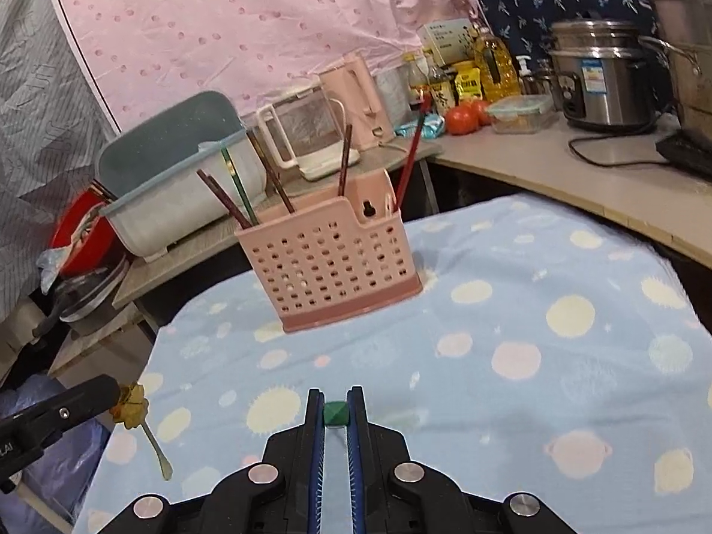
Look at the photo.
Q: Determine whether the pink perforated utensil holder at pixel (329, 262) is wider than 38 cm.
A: no
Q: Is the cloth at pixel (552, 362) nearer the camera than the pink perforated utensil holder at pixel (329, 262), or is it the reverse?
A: cloth
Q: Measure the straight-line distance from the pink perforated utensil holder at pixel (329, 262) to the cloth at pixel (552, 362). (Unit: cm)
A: 26.0
